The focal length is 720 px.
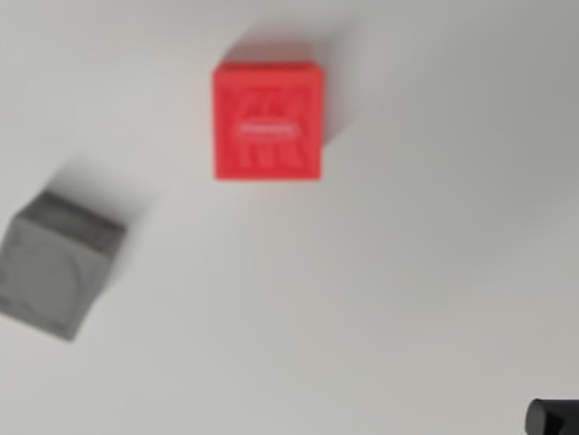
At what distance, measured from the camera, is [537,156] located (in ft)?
1.351

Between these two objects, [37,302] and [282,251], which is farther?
[282,251]

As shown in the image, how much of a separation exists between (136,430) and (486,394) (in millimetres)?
223

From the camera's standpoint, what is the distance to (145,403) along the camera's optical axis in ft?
1.481

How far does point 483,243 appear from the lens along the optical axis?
426 millimetres

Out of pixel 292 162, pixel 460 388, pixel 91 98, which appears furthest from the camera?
pixel 460 388

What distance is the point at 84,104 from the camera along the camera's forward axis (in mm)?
395

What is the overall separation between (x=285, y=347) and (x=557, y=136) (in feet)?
0.654

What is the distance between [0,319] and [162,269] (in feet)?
0.345

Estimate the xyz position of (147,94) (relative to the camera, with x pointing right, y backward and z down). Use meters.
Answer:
(-0.078, -0.394, -0.068)

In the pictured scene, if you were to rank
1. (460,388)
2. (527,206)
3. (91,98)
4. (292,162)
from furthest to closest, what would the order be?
(460,388), (527,206), (91,98), (292,162)

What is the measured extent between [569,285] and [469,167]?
0.318 ft

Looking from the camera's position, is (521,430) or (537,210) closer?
(537,210)

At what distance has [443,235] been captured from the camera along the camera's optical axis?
424mm

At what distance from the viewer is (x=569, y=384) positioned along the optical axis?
457 millimetres

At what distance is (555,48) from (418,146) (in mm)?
87

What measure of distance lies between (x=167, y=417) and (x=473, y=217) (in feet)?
0.744

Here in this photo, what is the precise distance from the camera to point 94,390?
1.468 ft

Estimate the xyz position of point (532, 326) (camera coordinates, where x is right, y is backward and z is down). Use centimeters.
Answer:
(14.7, -44.4, 6.6)

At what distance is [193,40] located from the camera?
0.387 metres

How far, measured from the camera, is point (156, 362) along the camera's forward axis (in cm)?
44.3

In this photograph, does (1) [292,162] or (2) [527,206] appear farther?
(2) [527,206]

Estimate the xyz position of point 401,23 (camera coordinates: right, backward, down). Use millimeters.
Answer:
(59, -388, -103)
